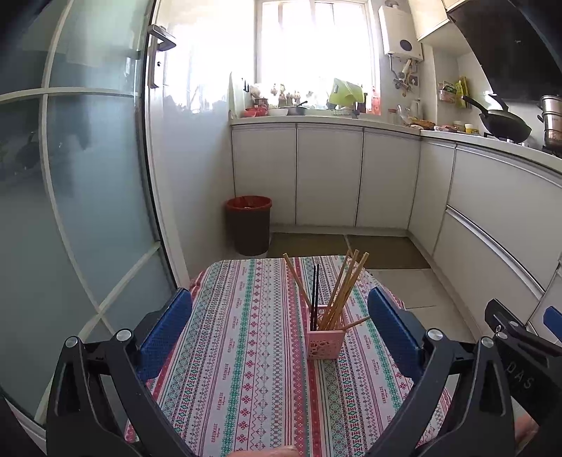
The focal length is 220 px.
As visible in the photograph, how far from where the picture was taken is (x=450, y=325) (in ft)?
2.209

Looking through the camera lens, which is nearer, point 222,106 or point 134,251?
point 134,251

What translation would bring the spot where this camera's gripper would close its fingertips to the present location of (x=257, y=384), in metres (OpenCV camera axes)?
(-0.047, 0.268, 0.217)

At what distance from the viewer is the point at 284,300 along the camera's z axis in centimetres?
57.2

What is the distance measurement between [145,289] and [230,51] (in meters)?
1.359

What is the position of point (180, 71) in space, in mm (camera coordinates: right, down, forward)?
(-363, -571, 562)

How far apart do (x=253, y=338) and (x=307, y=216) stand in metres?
1.048

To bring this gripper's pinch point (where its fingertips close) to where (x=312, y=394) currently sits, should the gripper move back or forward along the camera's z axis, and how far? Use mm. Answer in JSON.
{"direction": "forward", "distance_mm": 192}

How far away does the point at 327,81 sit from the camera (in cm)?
151.3

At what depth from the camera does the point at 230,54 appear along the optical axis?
98.6 centimetres

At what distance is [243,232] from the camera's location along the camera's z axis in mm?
1200

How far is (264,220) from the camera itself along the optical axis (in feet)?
3.958

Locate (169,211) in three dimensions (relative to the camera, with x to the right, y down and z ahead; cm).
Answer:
(-29.2, -5.0, 51.1)

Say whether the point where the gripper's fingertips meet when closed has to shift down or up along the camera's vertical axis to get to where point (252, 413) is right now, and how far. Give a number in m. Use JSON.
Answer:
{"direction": "down", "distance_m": 0.297}

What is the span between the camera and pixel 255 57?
4.871 feet

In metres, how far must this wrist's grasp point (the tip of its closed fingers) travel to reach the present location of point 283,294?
0.488

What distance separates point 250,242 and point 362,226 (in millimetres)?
752

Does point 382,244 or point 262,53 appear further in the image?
point 262,53

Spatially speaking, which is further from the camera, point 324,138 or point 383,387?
point 324,138

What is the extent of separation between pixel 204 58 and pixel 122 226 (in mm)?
855

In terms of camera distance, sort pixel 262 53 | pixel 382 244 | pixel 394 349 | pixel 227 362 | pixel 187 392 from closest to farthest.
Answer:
pixel 394 349 → pixel 187 392 → pixel 227 362 → pixel 382 244 → pixel 262 53

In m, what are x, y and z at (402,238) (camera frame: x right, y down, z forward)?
(0.868, 0.062, 1.388)

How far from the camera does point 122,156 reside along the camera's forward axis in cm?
33.4

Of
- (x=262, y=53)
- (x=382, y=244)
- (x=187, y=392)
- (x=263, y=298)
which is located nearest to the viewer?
(x=187, y=392)

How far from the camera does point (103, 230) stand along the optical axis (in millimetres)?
301

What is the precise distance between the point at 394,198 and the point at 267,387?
1.325m

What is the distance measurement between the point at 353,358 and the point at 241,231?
934 mm
